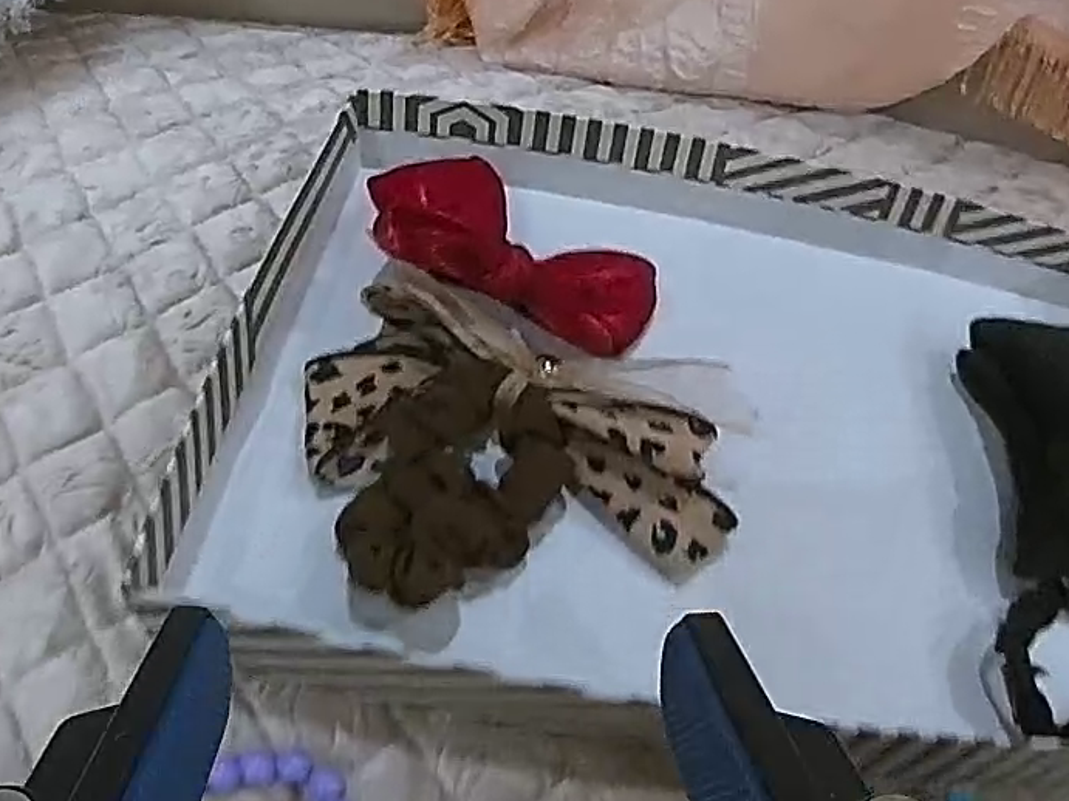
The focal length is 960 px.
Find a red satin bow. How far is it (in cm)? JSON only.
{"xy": [440, 215], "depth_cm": 29.9}
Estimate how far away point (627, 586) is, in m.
0.262
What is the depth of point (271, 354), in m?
0.305
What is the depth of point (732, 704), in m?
0.095
